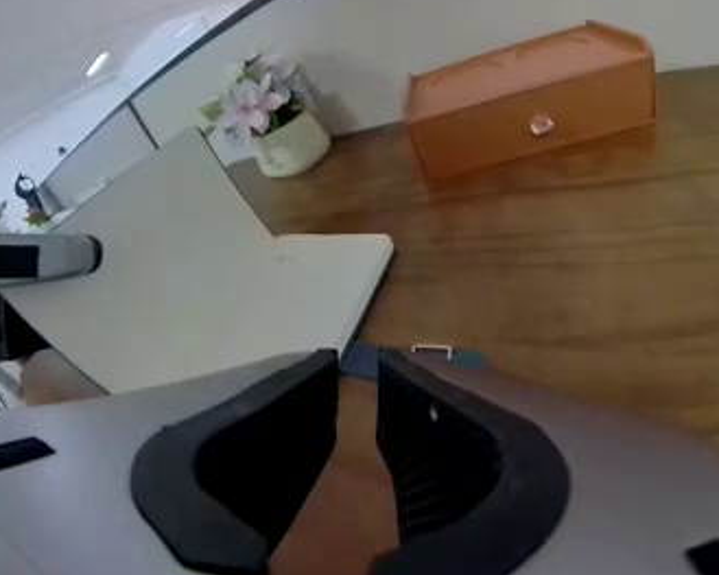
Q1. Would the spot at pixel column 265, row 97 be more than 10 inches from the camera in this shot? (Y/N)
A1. Y

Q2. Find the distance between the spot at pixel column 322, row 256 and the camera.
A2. Roughly 11.2 inches from the viewpoint.

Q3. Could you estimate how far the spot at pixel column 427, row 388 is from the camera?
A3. Roughly 3.5 inches from the viewpoint.

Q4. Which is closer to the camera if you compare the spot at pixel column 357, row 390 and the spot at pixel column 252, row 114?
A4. The spot at pixel column 357, row 390 is the nearer one.

